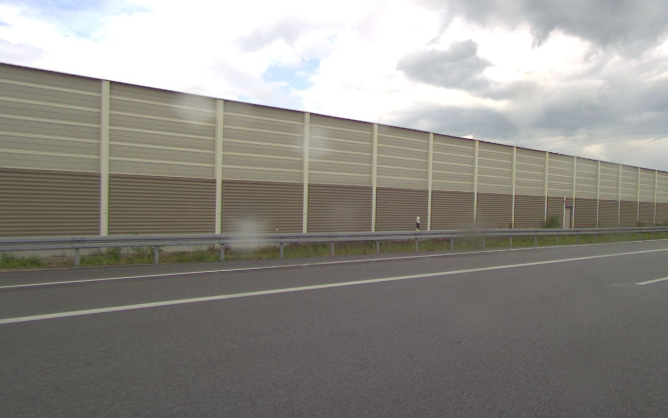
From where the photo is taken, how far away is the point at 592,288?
9.60 metres

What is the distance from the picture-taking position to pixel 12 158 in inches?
631

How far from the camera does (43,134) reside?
1648 centimetres

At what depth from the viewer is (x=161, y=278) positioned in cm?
1119

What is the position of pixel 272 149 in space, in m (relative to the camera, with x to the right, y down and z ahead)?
(-2.54, -2.41, 21.30)

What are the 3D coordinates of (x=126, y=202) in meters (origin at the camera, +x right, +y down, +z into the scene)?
(-7.08, -0.21, 17.80)

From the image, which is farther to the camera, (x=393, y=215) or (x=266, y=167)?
(x=393, y=215)

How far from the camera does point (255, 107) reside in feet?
68.1

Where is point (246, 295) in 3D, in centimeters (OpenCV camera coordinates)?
(-153, 146, 897)

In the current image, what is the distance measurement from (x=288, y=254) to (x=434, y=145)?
39.9 ft

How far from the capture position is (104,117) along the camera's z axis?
17350mm

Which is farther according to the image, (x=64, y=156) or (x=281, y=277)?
(x=64, y=156)

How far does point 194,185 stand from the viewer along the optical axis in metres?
19.2

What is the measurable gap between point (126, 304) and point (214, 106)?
12826mm

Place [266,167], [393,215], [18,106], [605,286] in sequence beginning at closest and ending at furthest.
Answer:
[605,286] → [18,106] → [266,167] → [393,215]

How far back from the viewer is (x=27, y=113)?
16.2 metres

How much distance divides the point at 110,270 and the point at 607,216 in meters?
38.4

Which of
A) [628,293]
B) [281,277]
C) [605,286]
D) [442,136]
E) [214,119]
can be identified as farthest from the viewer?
[442,136]

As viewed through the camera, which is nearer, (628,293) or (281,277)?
(628,293)

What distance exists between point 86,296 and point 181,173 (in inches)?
416

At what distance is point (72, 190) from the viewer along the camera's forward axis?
16834 millimetres

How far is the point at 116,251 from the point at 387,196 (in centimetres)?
1279

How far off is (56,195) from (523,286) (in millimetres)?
14293
